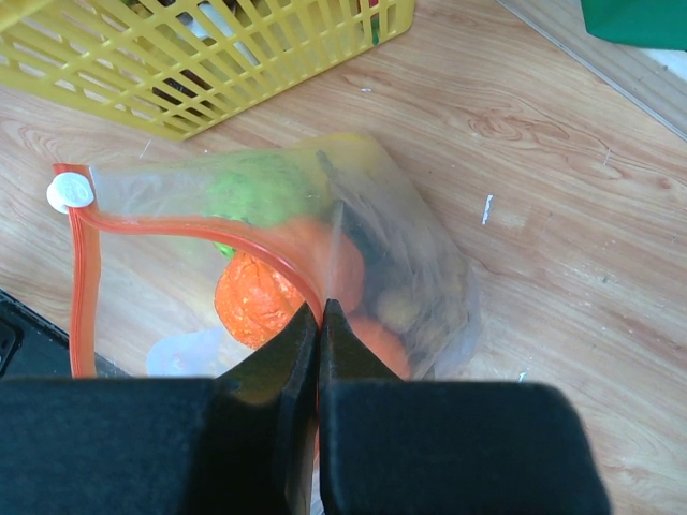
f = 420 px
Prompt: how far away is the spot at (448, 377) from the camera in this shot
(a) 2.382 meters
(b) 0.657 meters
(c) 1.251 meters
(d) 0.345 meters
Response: d

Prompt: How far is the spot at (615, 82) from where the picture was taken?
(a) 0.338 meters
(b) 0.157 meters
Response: a

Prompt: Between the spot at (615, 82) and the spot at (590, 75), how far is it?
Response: 0.020 meters

